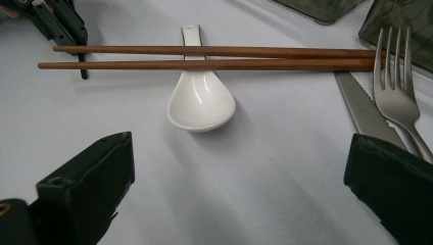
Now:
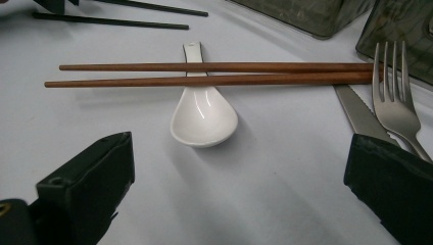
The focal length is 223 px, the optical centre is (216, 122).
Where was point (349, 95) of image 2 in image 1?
[350, 82]
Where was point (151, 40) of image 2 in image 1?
[149, 22]
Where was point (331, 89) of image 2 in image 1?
[331, 76]
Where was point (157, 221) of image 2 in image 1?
[153, 204]
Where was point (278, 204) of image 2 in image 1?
[274, 190]
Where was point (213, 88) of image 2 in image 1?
[212, 72]
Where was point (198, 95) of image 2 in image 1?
[196, 79]
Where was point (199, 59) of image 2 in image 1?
[198, 43]
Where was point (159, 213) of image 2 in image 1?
[155, 197]
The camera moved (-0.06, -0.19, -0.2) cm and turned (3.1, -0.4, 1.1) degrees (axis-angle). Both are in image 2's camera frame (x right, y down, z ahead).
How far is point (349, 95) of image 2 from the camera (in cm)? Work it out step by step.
Match in image 1: (350, 82)
Lens distortion: small
Without the rotation = (350, 82) rotated by (-3.1, 0.4, -1.1) degrees = (350, 92)
Parallax in y = 92 − 95 = -3 px, too small to triangulate
Estimated depth ≈ 15.4 cm
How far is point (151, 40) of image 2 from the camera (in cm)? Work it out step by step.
Match in image 1: (149, 22)
Lens distortion: small
Without the rotation = (149, 22) rotated by (-3.1, 0.4, -1.1) degrees = (150, 38)
Parallax in y = 38 − 40 = -2 px, too small to triangulate
Estimated depth ≈ 23.5 cm
